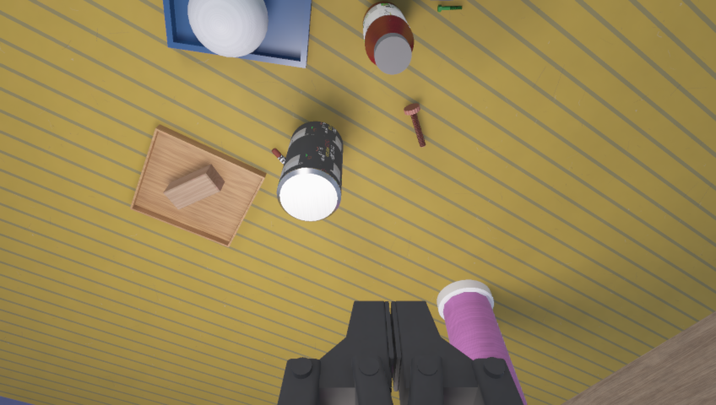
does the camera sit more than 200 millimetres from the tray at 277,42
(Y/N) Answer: Y
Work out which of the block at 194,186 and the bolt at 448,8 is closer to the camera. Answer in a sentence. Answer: Out of the block at 194,186 and the bolt at 448,8, closest to the camera is the bolt.
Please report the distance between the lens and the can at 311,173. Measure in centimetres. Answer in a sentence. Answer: The distance between the lens and the can at 311,173 is 39.7 centimetres.
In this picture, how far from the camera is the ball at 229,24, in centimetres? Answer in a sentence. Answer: The ball at 229,24 appears at a camera distance of 36.2 centimetres.
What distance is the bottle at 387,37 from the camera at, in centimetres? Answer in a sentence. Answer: The bottle at 387,37 lies at roughly 32.1 centimetres from the camera.
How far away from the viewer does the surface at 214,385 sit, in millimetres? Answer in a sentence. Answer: From where the picture was taken, the surface at 214,385 is about 814 millimetres away.
